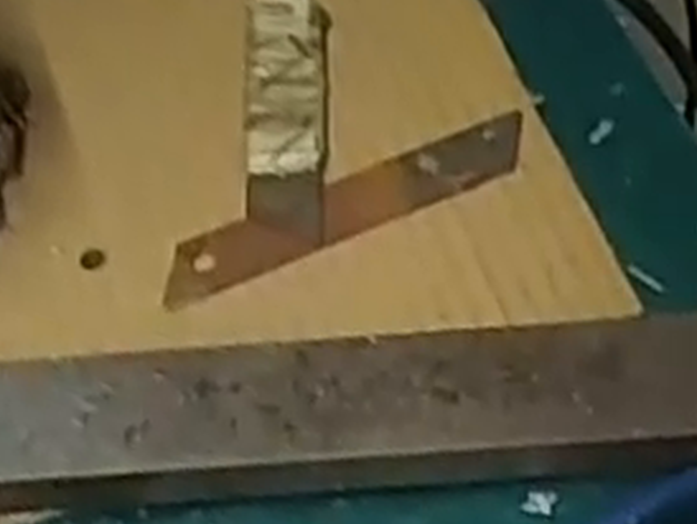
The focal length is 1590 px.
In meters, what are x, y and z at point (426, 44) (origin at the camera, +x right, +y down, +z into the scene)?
(0.020, -0.055, 0.406)

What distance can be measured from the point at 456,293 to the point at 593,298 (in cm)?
3.1

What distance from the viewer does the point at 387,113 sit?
39.4 cm

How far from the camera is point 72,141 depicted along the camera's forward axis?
1.307ft

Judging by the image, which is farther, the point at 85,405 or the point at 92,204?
the point at 92,204

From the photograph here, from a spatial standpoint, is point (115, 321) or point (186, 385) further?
point (115, 321)

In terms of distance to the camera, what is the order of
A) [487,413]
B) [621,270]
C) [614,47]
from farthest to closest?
[614,47] → [621,270] → [487,413]

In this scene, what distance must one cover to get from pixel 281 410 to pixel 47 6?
0.515 ft

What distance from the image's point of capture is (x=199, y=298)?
0.367m

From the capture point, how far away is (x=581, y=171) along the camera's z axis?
37.9 cm

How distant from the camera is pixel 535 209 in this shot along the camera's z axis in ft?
1.206

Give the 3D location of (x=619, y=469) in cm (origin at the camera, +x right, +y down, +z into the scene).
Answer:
(5.6, 4.2, 32.2)

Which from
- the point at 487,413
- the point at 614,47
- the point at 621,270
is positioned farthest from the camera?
the point at 614,47

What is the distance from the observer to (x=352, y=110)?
395mm

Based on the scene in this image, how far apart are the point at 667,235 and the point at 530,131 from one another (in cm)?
4.5

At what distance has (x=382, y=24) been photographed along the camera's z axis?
414mm

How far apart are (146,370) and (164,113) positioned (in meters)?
0.089

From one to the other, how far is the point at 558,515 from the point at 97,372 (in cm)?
10.1

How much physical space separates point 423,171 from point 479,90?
0.095 feet

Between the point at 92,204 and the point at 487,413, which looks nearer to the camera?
the point at 487,413

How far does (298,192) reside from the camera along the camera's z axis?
37.9cm

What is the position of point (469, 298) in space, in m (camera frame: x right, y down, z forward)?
(0.027, 0.008, 0.354)

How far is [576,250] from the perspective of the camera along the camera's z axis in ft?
1.174
